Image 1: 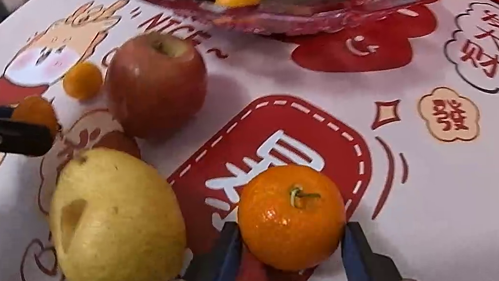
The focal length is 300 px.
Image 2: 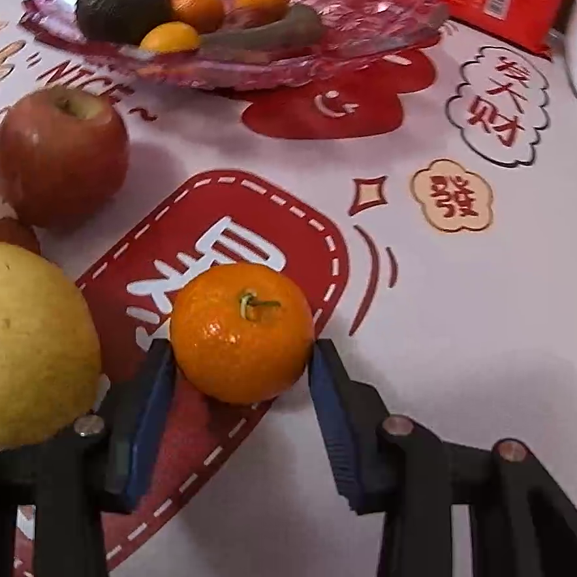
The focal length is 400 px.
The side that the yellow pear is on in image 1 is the left.
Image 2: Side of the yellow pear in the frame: left.
